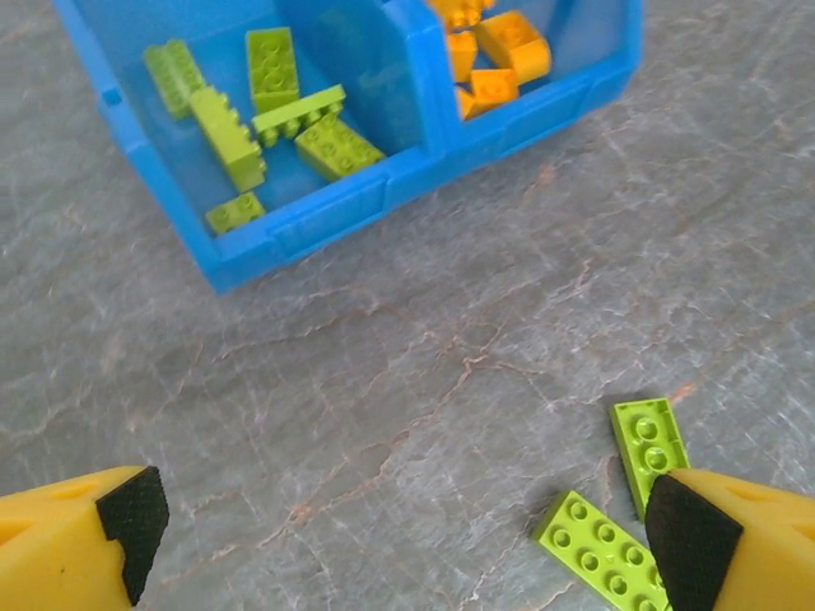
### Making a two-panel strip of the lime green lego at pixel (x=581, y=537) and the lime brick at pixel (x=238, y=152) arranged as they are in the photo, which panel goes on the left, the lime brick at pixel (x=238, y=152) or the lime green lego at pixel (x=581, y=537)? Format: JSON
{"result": "the lime brick"}

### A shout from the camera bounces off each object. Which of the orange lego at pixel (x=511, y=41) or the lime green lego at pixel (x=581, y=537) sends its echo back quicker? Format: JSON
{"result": "the lime green lego"}

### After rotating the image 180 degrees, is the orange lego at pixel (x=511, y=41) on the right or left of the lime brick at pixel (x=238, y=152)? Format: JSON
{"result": "left"}

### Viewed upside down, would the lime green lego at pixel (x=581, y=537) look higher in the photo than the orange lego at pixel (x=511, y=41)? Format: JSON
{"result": "yes"}

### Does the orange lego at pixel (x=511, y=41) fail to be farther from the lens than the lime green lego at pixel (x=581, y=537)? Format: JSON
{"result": "no"}

